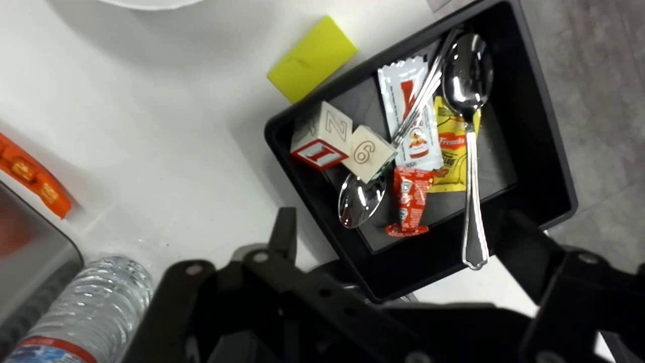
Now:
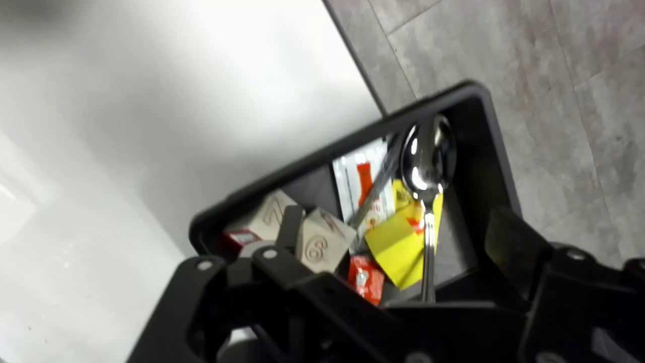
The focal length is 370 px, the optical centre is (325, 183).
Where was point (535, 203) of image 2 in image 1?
[591, 177]
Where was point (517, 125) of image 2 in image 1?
[571, 96]
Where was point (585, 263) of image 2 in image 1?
on the gripper
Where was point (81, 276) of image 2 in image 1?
[209, 202]
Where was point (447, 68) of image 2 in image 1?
hidden
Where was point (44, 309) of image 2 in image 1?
[180, 230]
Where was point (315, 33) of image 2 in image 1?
out of view
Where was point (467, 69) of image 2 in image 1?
hidden
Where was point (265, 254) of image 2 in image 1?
on the gripper
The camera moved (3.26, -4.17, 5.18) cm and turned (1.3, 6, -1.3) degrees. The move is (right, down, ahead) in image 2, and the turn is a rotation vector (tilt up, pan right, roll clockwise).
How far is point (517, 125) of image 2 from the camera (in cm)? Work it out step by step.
Same point in image 1: (571, 96)
Lens distortion: small
With the camera's turn undone = (571, 96) rotated by (-1.3, -6, 1.3) degrees = (519, 115)
Shift in y = 115 − 125 = -10 px
Pixels from centre = 115 − 183 = -68 px
Depth = (focal length × move down − pixels from centre × move ahead) / shift = (370 × (-4.17) − (-68) × 5.18) / (-10) = (-1542.9 − (-352.24)) / (-10) = -1190.66 / (-10) = 119.1 cm
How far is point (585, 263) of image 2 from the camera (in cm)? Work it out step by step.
Same point in image 1: it moves with the camera, so can't triangulate
Depth ≈ 11.2 cm
